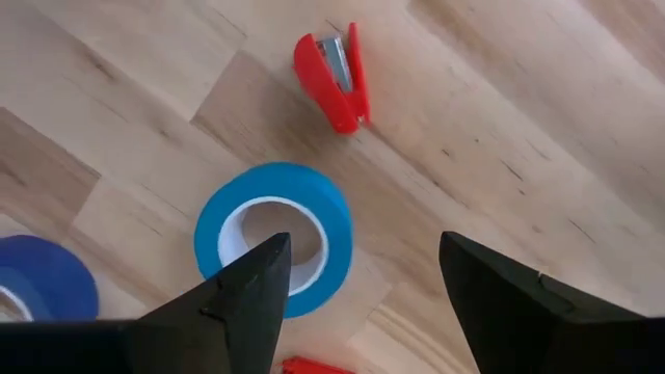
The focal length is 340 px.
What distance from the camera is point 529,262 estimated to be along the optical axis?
15.2cm

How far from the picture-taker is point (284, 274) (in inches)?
3.75

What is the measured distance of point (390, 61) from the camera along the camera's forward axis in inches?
5.33

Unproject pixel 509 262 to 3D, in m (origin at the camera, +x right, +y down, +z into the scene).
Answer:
(0.042, 0.019, 0.082)

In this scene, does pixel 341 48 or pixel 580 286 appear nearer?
pixel 341 48

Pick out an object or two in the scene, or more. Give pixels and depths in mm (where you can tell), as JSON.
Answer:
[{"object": "light-blue tape roll", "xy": [272, 234]}, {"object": "small red stapler", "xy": [335, 68], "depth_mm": 128}]

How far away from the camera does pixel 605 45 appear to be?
0.13 meters

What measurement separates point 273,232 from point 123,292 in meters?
0.08

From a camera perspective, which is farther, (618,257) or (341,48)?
(618,257)

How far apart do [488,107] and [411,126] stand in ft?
0.11

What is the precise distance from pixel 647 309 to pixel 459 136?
123 millimetres

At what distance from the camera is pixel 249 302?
0.227 ft

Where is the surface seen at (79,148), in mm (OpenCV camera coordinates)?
(-113, -17, 145)

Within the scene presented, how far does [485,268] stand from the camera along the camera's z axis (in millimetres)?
79

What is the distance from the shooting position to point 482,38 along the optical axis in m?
0.13

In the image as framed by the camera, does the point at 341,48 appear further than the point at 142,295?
No

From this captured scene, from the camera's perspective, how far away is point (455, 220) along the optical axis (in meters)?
0.15

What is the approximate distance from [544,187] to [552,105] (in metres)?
0.04
